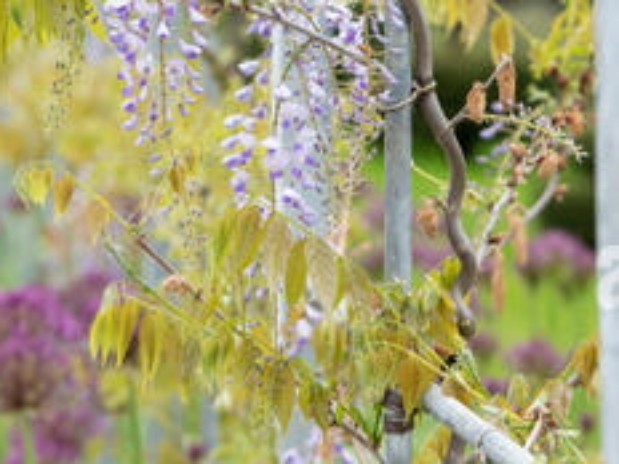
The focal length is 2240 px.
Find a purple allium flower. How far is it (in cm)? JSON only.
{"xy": [20, 348], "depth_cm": 163.6}
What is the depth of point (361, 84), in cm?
128.1
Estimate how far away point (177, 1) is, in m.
1.26
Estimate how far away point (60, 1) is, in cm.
128.5
